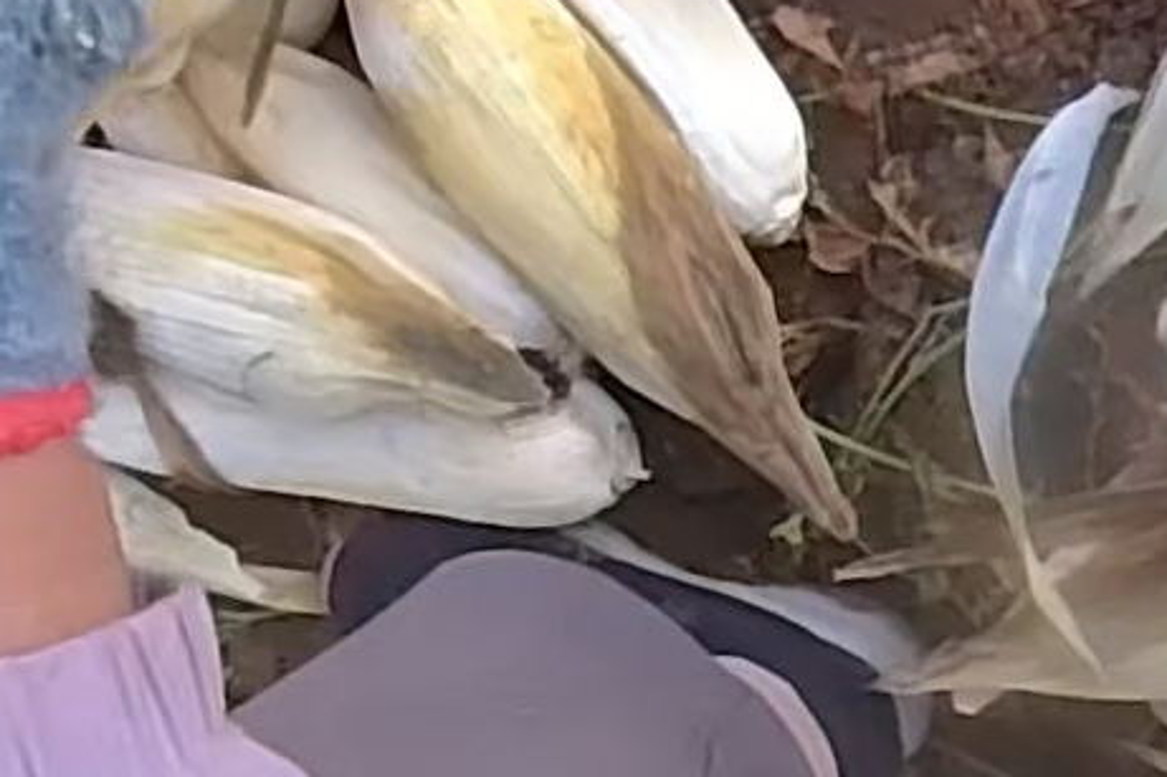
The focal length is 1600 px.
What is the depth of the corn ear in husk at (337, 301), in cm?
59.4
